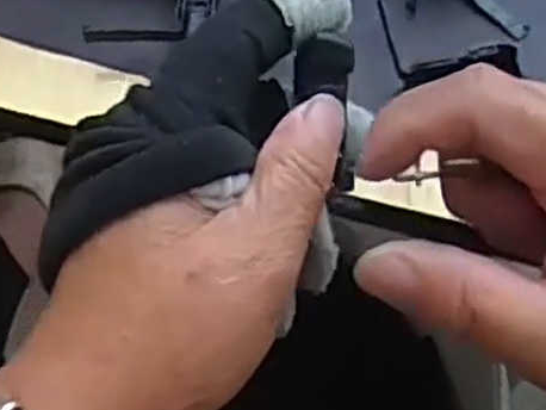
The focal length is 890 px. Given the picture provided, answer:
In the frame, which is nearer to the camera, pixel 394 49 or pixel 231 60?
pixel 231 60

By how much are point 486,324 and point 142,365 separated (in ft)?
0.276

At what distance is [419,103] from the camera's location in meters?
0.218

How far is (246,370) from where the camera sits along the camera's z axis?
0.234 metres

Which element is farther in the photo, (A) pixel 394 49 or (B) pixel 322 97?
(A) pixel 394 49

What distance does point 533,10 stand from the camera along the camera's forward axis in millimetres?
364

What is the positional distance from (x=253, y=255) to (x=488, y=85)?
0.235 ft

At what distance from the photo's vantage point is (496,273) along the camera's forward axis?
0.215m

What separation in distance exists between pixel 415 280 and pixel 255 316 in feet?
0.137

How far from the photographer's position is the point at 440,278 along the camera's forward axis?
215 mm

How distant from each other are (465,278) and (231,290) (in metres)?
0.057

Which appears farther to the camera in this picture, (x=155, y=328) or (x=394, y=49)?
(x=394, y=49)

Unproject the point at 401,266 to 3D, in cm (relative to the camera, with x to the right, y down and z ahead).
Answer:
(3.1, 1.5, 21.6)

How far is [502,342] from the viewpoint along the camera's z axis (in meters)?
0.216

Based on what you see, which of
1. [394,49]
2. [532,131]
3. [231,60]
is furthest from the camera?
[394,49]

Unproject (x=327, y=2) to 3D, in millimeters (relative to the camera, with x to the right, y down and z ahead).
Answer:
(16, -59, 257)

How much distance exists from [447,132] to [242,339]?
7.3cm

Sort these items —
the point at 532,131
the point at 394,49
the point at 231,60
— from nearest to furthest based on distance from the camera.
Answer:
the point at 532,131, the point at 231,60, the point at 394,49

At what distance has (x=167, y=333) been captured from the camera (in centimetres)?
22.0

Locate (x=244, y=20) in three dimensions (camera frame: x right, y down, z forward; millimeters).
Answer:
(-8, -52, 250)

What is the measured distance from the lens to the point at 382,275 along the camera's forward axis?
0.712 ft

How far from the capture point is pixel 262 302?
0.228 metres

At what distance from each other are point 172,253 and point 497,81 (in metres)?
0.089
